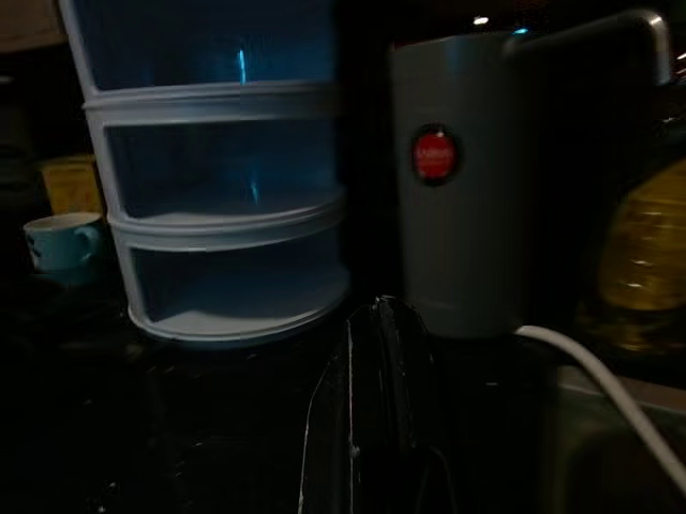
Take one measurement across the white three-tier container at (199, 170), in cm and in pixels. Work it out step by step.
Real size ≈ 23.1 cm
Edge pixels: (100, 176), (335, 162)
Size in the image = sqrt((335 - 100)^2 + (176 - 162)^2) = 235 px
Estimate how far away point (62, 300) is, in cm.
49.2
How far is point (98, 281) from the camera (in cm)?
54.6
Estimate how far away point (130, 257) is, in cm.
37.5
